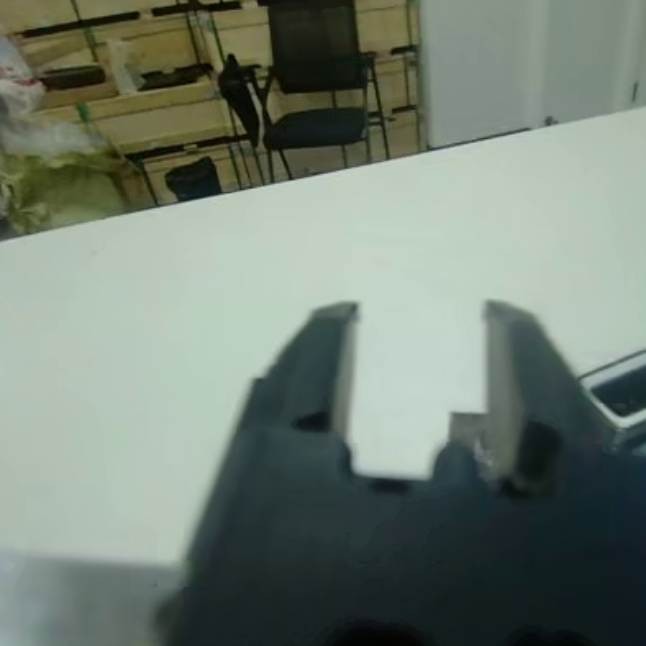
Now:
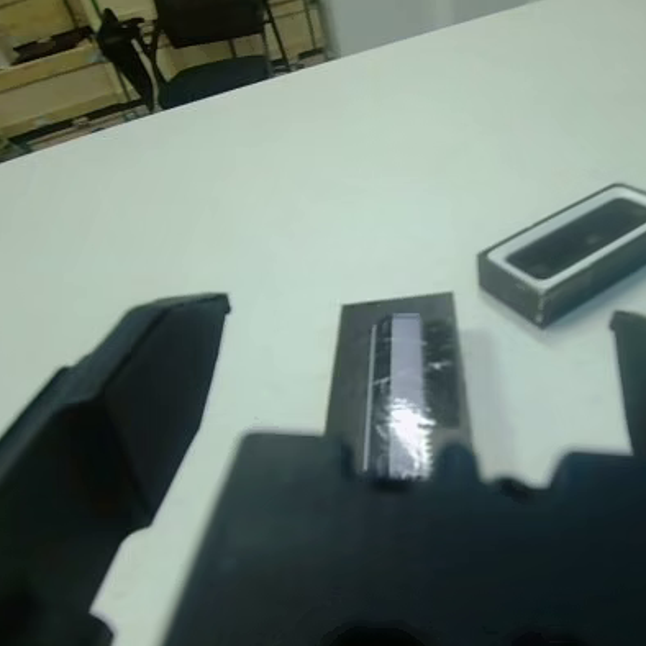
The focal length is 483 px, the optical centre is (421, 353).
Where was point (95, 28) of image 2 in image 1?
[217, 69]
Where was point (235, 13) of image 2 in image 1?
[341, 68]
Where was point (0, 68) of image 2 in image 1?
[128, 92]
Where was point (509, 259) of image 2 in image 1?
[594, 391]
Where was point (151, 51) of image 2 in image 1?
[263, 94]
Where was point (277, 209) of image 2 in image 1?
[389, 297]
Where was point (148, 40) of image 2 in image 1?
[262, 84]
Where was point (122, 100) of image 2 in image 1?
[229, 134]
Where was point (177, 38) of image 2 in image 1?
[287, 85]
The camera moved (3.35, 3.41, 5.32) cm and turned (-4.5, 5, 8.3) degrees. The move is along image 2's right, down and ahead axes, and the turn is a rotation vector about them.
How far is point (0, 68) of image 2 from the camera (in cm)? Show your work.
Same point in image 1: (128, 92)
Lens distortion: too large to triangulate
Estimated depth ~ 215.3 cm
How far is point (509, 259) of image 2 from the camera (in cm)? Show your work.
Same point in image 1: (594, 391)
Lens distortion: small
Corrected for the turn = (594, 391) rotated by (4.5, -5, -8.3) degrees = (549, 331)
Parallax in y = 331 - 259 = 72 px
Pixels from centre = 331 - 353 = -22 px
Depth = (focal length * move down - pixels from centre * move ahead) / parallax = (483 * 3.41 - (-22) * 5.32) / 72 = (1647.03 - (-117.04)) / 72 = 1764.07 / 72 = 24.5 cm
